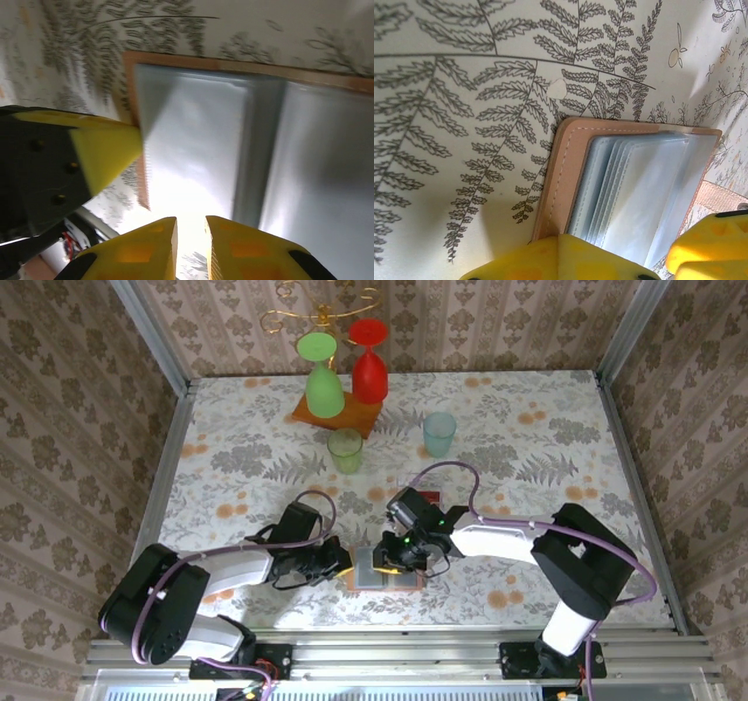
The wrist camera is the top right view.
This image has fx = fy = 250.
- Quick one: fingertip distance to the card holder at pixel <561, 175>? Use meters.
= 0.030
